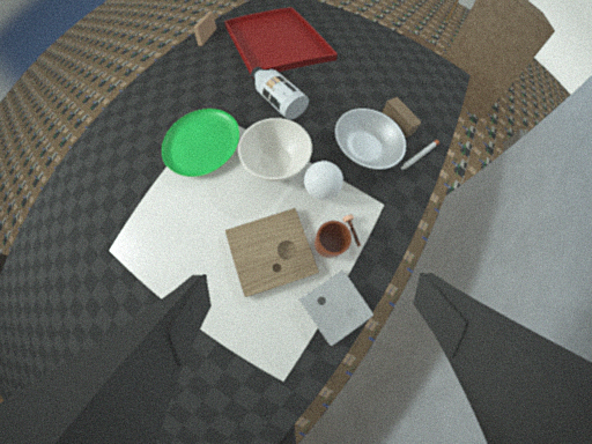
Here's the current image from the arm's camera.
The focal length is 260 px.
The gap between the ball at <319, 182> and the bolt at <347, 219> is 3.8 cm.
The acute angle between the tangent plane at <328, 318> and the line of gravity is 90°.
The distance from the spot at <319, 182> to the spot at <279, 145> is 13.8 cm.
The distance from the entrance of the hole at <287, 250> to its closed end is 1.0 cm.
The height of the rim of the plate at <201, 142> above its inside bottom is 1.3 cm.
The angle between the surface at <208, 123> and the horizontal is 2°.
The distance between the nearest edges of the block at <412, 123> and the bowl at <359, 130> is 2.6 cm.
